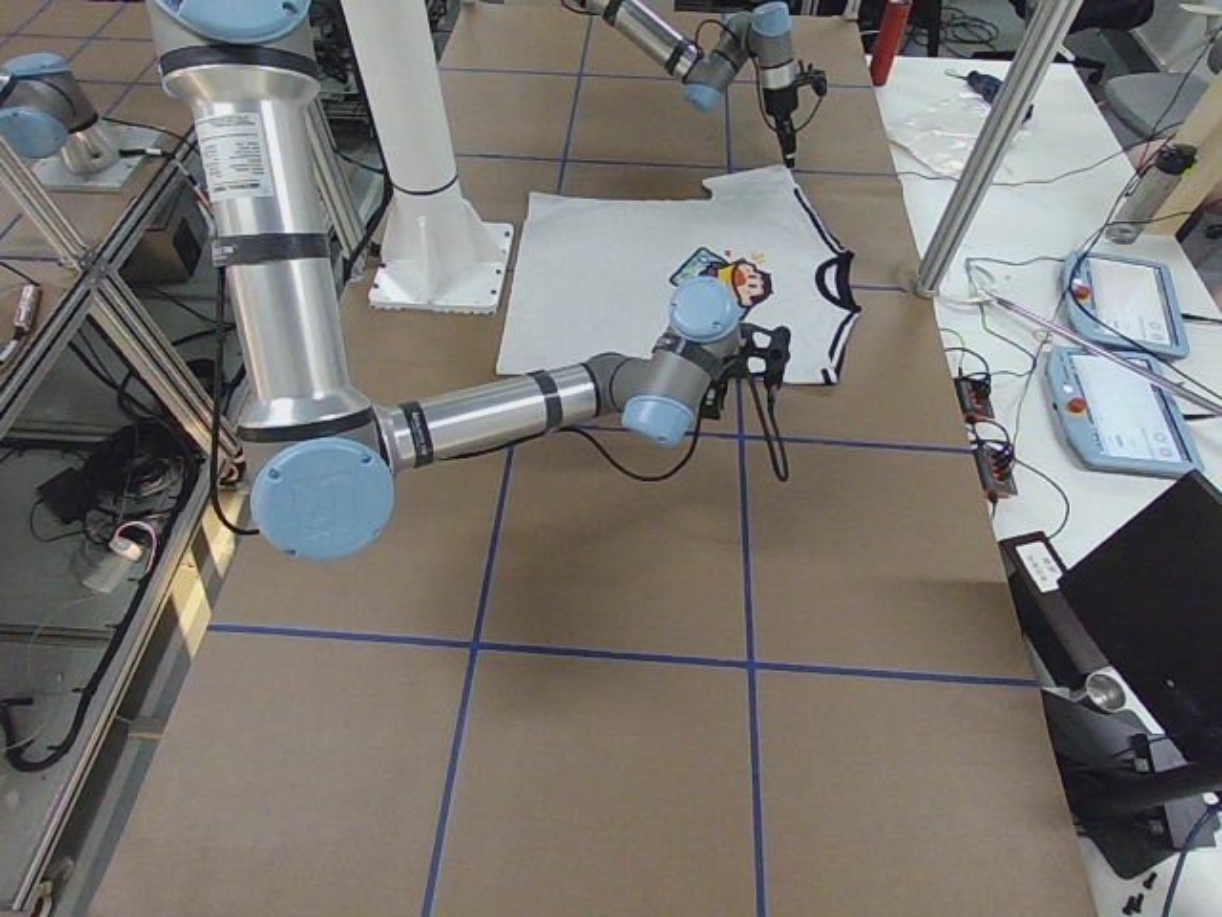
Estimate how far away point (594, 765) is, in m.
0.931
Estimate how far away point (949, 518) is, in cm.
114.6
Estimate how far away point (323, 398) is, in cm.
61.3
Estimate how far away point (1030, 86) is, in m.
1.075
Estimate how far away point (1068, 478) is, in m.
1.308
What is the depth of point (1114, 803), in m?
0.931
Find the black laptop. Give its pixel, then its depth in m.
(1125, 640), 0.933 m
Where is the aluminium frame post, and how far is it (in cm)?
(995, 142), 115.8 cm
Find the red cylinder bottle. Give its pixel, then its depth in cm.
(892, 31), 199.8 cm
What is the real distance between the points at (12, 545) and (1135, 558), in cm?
250.8
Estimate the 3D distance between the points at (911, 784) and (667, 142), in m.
1.489
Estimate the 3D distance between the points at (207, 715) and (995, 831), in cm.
104.4
